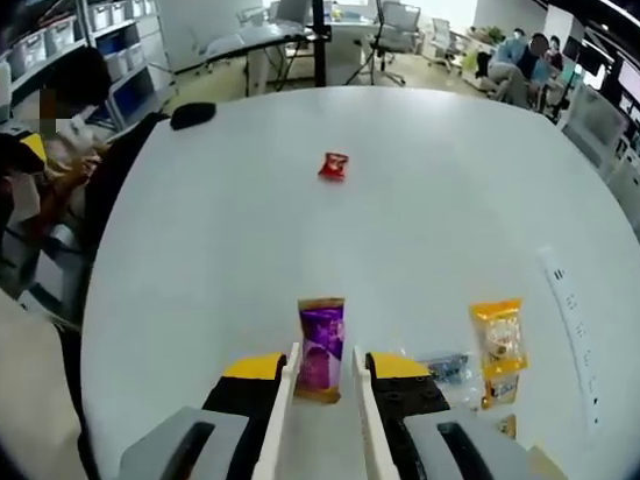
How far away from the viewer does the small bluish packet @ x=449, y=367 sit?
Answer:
About 0.156 m from the camera.
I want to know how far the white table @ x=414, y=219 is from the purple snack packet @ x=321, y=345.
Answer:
Straight line: 0.164 m.
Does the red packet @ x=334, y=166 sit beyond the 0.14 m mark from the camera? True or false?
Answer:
true
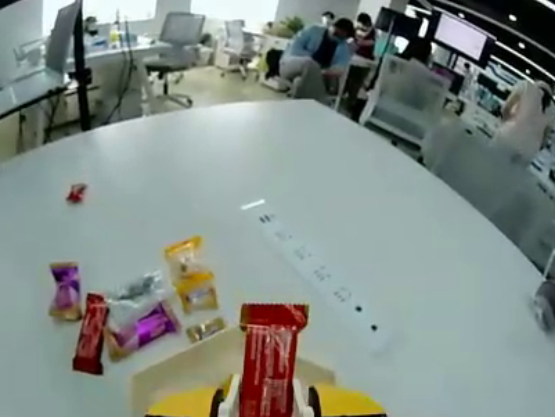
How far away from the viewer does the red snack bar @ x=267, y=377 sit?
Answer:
About 0.121 m from the camera.
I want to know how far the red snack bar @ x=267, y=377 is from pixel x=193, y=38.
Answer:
Straight line: 2.960 m.
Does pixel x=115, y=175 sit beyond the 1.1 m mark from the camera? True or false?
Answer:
false
